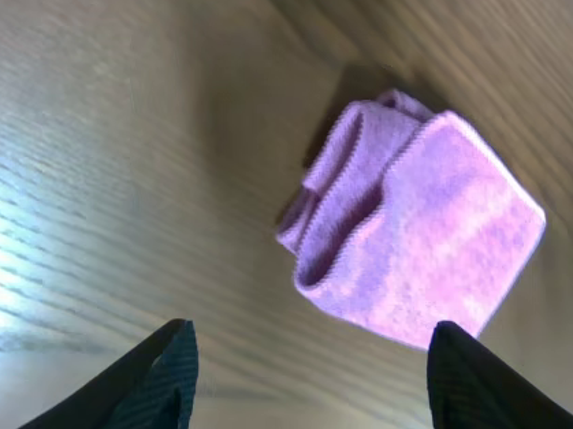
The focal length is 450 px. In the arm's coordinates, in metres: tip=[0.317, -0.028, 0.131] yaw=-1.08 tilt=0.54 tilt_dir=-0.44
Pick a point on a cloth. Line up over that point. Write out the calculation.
Cloth: at (412, 223)
Spot straight below the gripper: (182, 215)
Error right in the picture ≈ 0.116 m
Error up in the picture ≈ -0.008 m
Picture right, in the arm's axes = (cos(yaw), sin(yaw)) = (cos(-1.08), sin(-1.08)) = (0.471, -0.882)
Picture up, in the arm's axes = (-sin(yaw), cos(yaw)) = (0.882, 0.471)
Move = error right × picture right + error up × picture up = 0.116 × (0.471, -0.882) + (-0.008) × (0.882, 0.471) = (0.048, -0.106) m
Target = tip + move = (0.317, -0.028) + (0.048, -0.106) = (0.365, -0.134) m
Length of the move = √(0.048² + (-0.106)²) = 0.116 m
Already lined up (within 0.02 m)? 0.116 ≥ 0.02, so no
